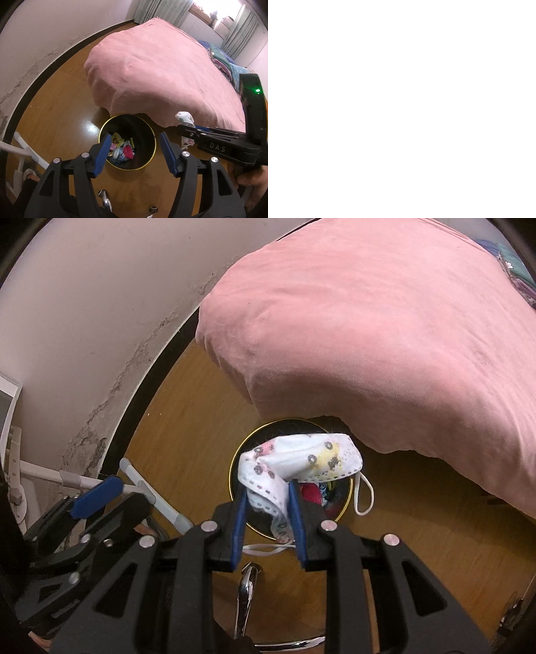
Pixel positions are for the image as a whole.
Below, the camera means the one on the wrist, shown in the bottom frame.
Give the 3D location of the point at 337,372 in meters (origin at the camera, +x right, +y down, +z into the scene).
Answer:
(0.087, -0.083, 0.240)

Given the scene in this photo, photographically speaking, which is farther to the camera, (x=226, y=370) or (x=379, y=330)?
(x=226, y=370)

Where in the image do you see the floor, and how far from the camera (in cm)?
(188,419), 79.2 cm

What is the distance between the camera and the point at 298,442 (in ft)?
0.420

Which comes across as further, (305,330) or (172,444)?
(172,444)

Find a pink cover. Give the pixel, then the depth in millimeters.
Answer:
[386,336], 217 millimeters

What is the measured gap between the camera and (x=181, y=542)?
0.217 feet

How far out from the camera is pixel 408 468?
0.523 metres

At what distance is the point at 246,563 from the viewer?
57.3 cm

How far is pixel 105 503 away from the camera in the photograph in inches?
5.09

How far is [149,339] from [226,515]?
3.222ft

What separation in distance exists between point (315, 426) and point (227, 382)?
499 millimetres

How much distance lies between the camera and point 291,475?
0.119m

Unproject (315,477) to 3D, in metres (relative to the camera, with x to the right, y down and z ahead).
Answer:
(0.028, 0.023, 0.123)

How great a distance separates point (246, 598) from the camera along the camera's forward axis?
45.7 centimetres

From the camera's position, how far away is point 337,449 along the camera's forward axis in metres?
0.127

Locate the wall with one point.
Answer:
[84, 318]

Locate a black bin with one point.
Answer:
[234, 466]

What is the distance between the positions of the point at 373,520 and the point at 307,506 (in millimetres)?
556

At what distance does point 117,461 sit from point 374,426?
1.080 m

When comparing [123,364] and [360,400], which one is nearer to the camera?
[360,400]

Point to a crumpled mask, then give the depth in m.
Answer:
(295, 463), 0.118 m
